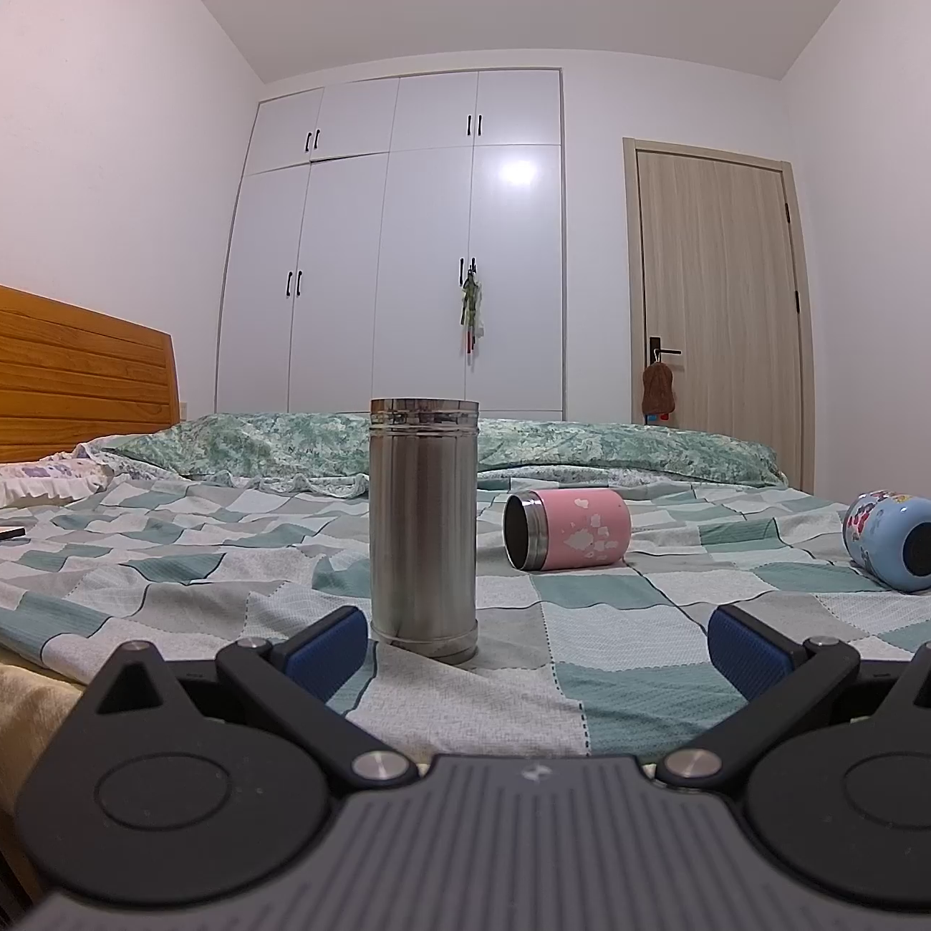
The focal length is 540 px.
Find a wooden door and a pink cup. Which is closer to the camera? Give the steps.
Wooden door: pixel (717, 309), depth ≈ 231.2 cm
Pink cup: pixel (567, 528), depth ≈ 50.3 cm
Compare the depths: 50.3 < 231.2
Answer: pink cup
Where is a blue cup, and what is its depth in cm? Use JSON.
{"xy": [898, 531], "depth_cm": 36.6}
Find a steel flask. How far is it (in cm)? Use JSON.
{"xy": [424, 527], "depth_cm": 27.7}
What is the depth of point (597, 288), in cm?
229.1
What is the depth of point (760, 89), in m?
2.224
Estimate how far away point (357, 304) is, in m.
2.266
